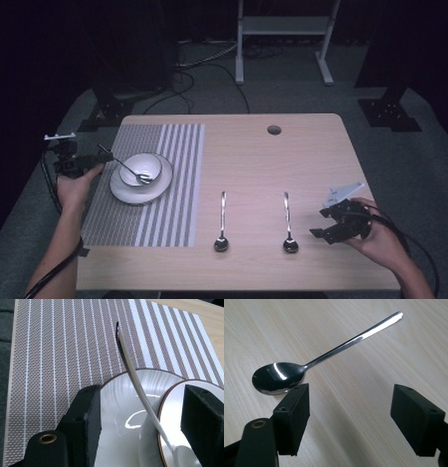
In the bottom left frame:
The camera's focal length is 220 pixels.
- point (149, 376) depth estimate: 0.23 metres.
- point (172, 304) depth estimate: 0.39 metres.
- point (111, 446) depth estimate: 0.20 metres.
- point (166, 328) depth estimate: 0.34 metres.
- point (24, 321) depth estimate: 0.24 metres.
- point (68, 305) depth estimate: 0.28 metres.
